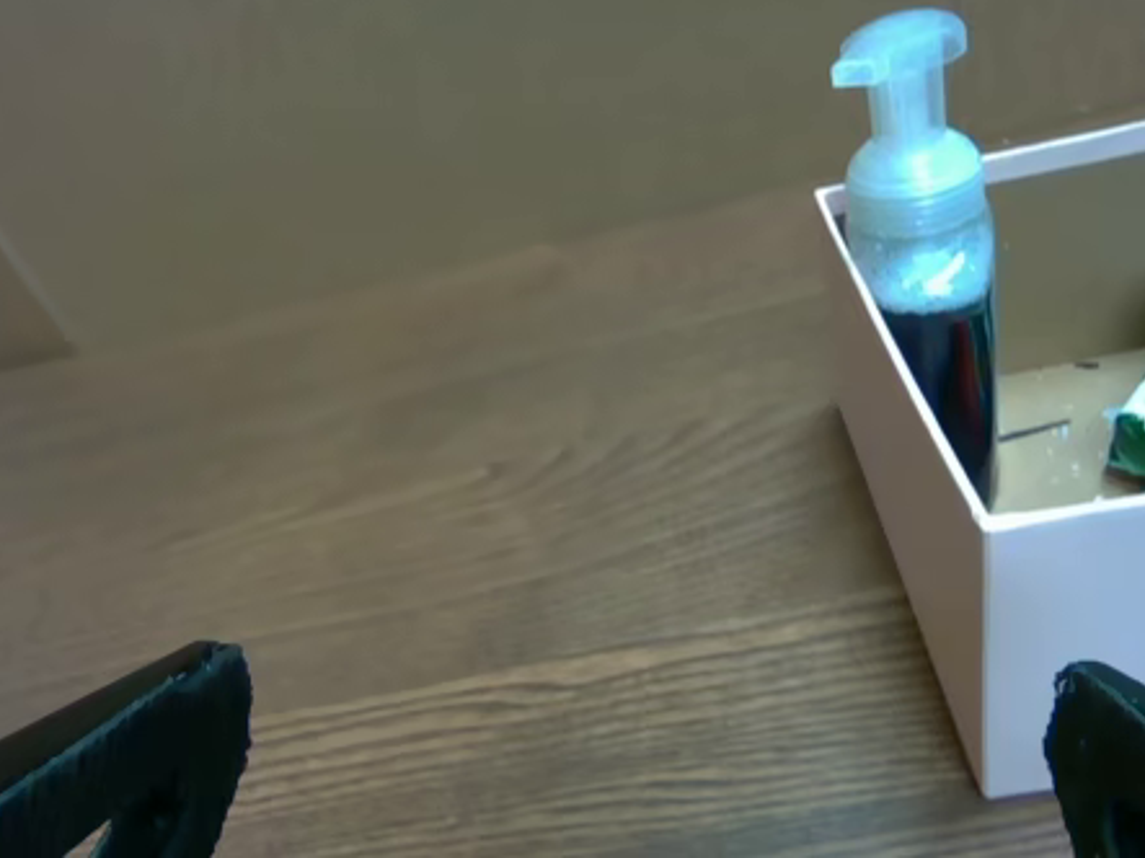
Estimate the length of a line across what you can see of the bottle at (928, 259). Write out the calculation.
True span ≈ 4.1 cm
Edge pixels: (855, 265), (992, 254)
Span in pixels = √((992 - 855)² + (265 - 254)²) = 137 px
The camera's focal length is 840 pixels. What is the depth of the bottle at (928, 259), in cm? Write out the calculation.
Depth = focal length · true span / span in pixels = 840 · 4.1 / 137 = 25.1 cm
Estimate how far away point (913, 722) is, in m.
0.24
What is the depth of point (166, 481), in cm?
45.1
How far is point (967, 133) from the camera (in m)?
0.58
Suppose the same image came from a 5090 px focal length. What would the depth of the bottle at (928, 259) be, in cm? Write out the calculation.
Depth = focal length · true span / span in pixels = 5090 · 4.1 / 137 = 152.3 cm
